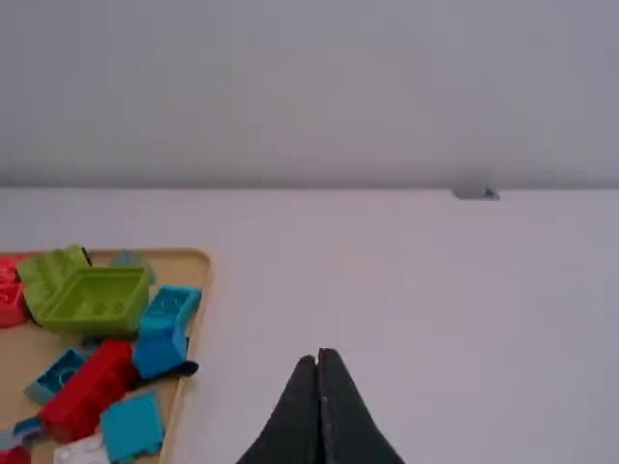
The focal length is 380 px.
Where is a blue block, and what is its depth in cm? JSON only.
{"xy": [160, 333], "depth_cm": 29.8}
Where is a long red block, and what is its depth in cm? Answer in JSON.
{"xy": [93, 391], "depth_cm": 25.2}
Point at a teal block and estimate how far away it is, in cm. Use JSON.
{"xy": [132, 427], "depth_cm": 23.8}
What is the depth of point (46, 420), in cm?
23.5
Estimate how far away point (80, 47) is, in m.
0.472
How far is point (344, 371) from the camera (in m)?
0.079
